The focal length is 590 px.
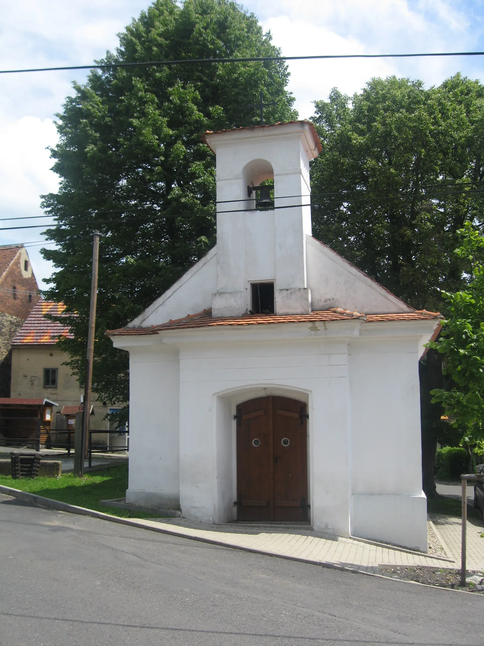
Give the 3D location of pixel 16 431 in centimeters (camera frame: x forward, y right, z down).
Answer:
(2745, -1047, 504)

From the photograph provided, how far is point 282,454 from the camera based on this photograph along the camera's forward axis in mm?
11945

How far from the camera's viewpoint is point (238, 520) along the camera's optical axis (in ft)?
39.6

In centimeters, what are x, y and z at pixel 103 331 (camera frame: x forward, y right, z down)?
(1822, -427, 25)

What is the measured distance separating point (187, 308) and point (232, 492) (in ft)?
13.4

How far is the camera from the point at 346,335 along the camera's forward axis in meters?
11.0

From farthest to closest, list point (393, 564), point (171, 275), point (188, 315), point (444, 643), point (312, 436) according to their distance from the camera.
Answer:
1. point (171, 275)
2. point (188, 315)
3. point (312, 436)
4. point (393, 564)
5. point (444, 643)

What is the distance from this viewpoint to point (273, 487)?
11.9 metres

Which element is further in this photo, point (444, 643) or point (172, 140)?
point (172, 140)

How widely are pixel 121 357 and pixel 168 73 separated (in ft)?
31.3

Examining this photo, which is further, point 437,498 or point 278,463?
point 437,498

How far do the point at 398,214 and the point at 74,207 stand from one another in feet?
34.4

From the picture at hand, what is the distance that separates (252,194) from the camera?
45.1ft

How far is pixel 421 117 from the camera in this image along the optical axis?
62.4ft

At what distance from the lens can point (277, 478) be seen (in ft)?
39.1

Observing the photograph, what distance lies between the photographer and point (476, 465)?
27156 mm

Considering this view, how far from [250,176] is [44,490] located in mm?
8515

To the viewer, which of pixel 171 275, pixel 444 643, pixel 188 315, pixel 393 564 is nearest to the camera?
pixel 444 643

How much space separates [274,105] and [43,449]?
18.1 m

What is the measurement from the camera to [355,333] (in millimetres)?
11047

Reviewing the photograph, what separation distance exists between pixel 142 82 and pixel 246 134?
8688mm

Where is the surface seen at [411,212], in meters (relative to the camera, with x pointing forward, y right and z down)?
(19.31, 5.53, -3.59)

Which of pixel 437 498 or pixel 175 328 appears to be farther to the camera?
pixel 437 498
